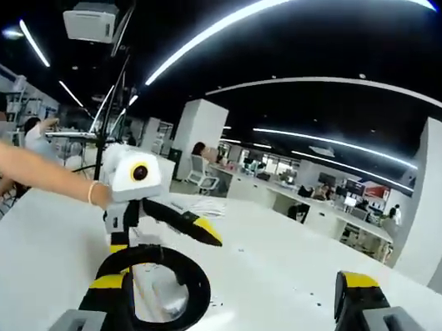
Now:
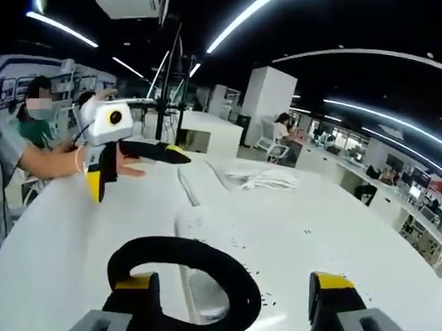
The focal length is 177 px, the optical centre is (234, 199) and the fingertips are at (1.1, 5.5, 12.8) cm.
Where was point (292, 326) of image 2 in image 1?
[244, 324]
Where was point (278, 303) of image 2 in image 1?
[225, 304]
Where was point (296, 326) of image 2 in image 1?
[248, 323]
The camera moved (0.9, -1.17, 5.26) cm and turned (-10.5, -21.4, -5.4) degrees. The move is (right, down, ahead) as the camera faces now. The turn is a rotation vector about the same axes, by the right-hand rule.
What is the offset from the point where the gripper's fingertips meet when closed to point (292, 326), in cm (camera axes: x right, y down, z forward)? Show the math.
Same point in image 1: (244, 324)
Lens distortion: too large to triangulate
Depth by eye: about 16.1 cm
Right of the camera: about 6.9 cm
Down from the camera: about 15.2 cm
From the fingertips = (right, down, depth) - fingertips = (6.9, 15.2, 16.1) - (1.1, 5.5, 12.8) = (5.8, 9.7, 3.3) cm
Between the fingers? no
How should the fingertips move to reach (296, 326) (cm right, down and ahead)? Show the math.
Same point in image 1: (248, 323)
Lens distortion: too large to triangulate
Depth by eye: about 16.1 cm
Right of the camera: about 7.5 cm
Down from the camera: about 15.3 cm
From the fingertips = (right, down, depth) - fingertips = (7.5, 15.3, 16.1) - (1.1, 5.5, 12.8) = (6.4, 9.8, 3.3) cm
Between the fingers? no
